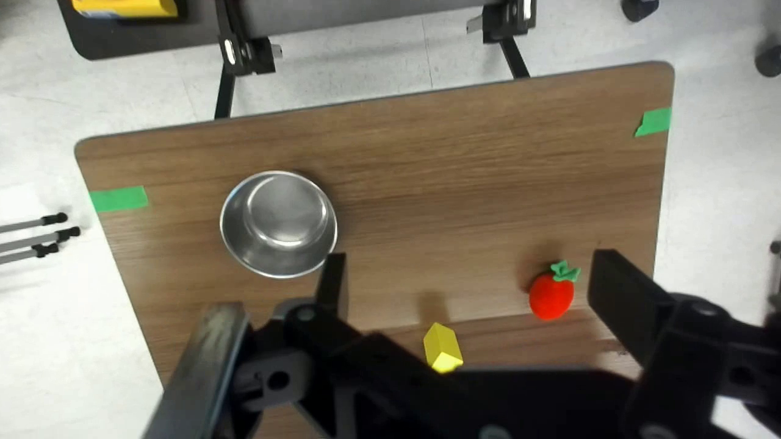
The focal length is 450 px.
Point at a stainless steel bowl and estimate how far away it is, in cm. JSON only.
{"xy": [279, 224], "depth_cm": 51.1}
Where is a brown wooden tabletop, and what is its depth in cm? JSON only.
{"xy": [427, 231], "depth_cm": 52.5}
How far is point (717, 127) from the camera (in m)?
1.22
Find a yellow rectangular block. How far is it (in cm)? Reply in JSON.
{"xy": [442, 347], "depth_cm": 52.0}
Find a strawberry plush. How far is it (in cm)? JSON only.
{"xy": [552, 299], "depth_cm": 52.3}
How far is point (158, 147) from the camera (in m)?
0.47
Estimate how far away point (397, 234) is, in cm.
52.4
